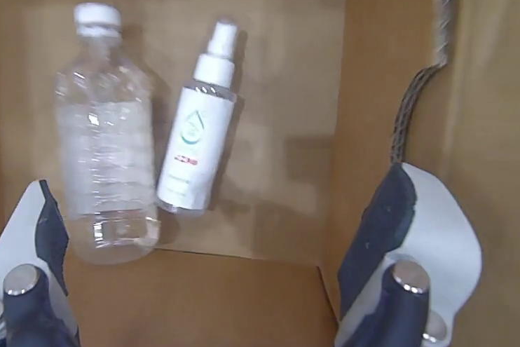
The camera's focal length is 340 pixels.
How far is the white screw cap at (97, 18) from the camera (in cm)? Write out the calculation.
Physical span ≈ 3.0 cm
Edge pixels: (74, 18), (121, 18)
Span in the image = 121 - 74 = 47 px
Depth = focal length · physical span / span in the image = 340 · 3.0 / 47 = 21.7 cm
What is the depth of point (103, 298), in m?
0.23
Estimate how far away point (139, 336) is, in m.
0.19
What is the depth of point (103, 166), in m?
0.23
